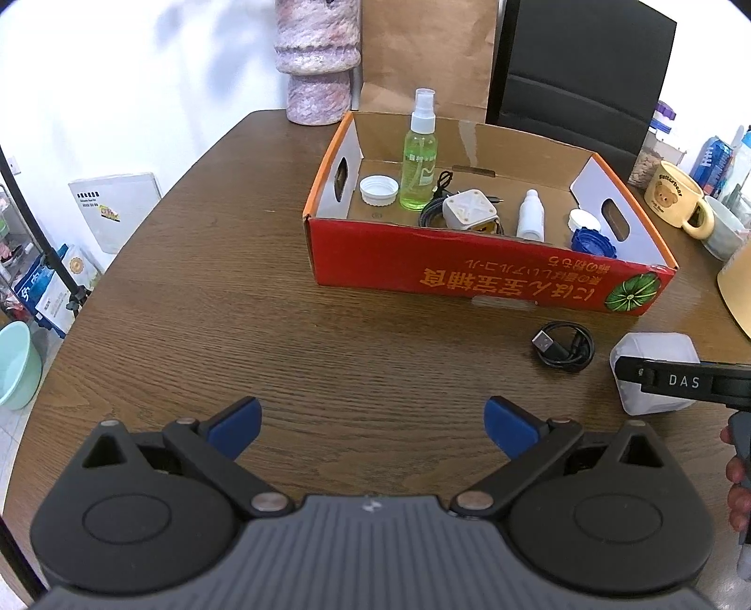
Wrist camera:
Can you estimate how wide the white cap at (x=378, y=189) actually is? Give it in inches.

1.6 inches

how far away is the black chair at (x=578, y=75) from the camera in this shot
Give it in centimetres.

35.2 centimetres

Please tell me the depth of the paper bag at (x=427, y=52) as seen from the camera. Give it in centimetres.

41.7 centimetres

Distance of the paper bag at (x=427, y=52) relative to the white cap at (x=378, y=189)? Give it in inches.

11.1 inches

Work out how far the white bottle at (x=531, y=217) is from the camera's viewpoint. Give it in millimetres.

322 millimetres

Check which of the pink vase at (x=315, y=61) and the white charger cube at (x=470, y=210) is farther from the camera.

The pink vase

